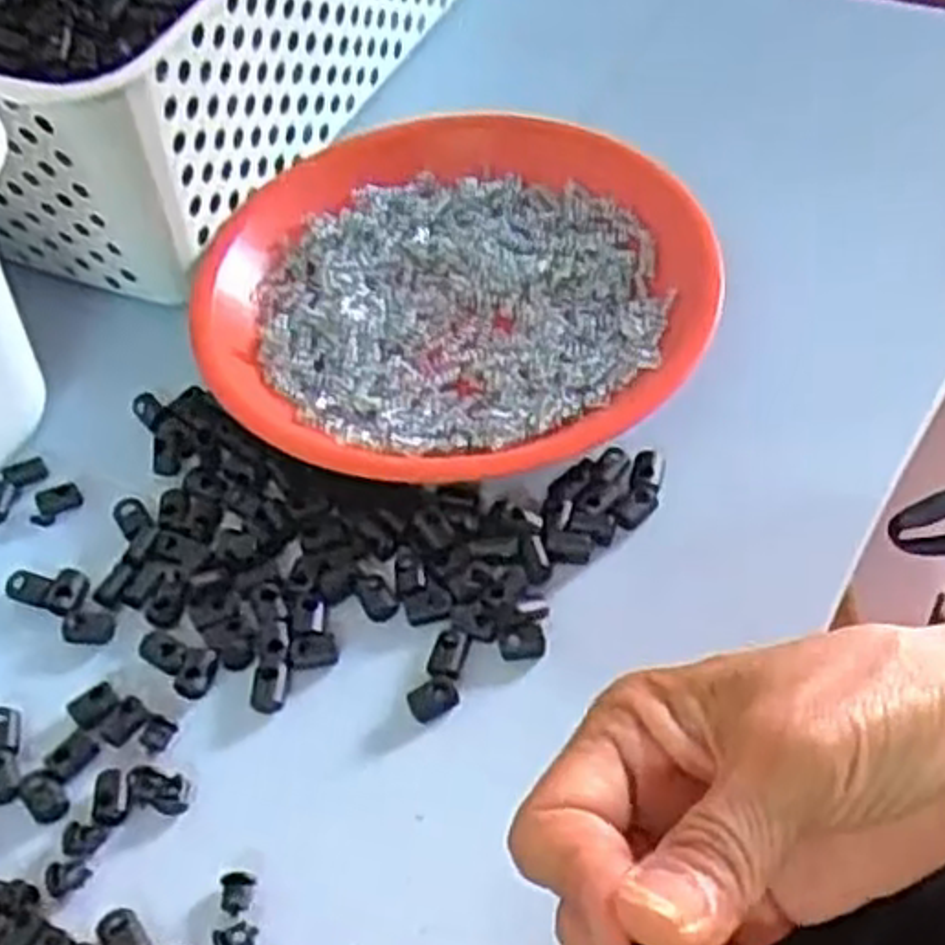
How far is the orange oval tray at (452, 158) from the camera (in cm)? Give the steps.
Opposite edges: (187, 304), (723, 304)
Real size ≈ 21.0 cm
Size in pixels = 723 - 187 = 536 px
Focal length ≈ 1200 px
Depth = focal length * real size / size in pixels = 1200 * 21.0 / 536 = 47.0 cm
